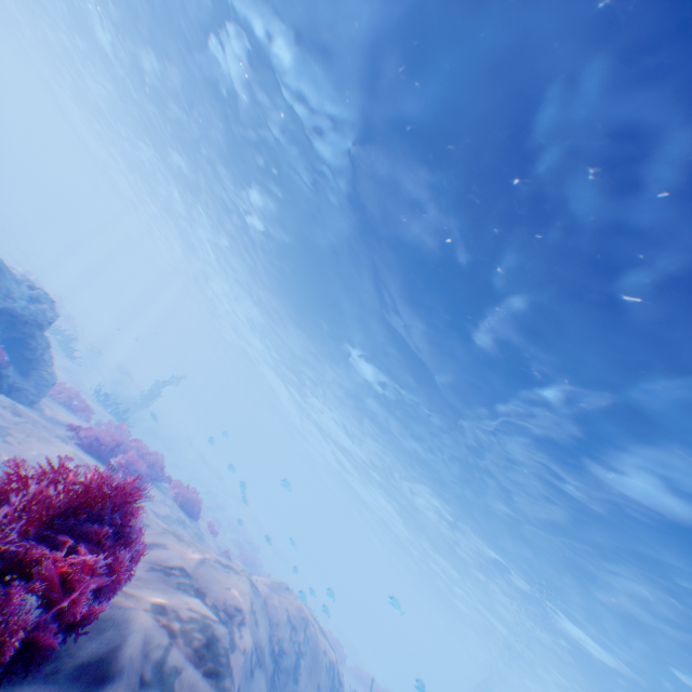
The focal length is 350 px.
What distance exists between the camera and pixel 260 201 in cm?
1911

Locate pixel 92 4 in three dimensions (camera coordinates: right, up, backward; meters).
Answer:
(-15.19, 20.44, -20.73)

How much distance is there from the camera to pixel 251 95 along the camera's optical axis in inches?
557

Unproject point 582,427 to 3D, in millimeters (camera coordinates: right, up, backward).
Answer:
(7602, -2627, -11133)

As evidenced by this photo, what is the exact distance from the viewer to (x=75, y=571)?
168 cm

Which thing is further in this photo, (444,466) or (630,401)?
(444,466)

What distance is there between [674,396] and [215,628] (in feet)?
35.0

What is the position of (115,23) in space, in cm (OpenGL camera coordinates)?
(-1324, 1851, -1984)

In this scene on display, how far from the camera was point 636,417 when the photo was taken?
9492 mm

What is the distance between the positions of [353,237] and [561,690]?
136 ft

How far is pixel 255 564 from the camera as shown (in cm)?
2203

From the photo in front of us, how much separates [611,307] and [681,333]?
1.38m

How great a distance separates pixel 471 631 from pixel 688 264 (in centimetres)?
5487

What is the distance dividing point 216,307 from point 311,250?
3404 cm

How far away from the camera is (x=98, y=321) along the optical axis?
44.8 m

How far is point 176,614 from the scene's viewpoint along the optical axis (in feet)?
9.07

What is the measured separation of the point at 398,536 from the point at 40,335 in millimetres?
45525

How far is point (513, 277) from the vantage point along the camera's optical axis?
985 cm

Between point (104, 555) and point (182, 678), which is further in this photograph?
point (182, 678)

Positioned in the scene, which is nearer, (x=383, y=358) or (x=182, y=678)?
(x=182, y=678)

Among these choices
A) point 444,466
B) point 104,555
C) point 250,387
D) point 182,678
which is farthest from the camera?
point 250,387

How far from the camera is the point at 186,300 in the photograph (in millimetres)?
67812

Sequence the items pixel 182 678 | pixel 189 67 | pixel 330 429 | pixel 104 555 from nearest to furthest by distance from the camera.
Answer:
pixel 104 555, pixel 182 678, pixel 189 67, pixel 330 429
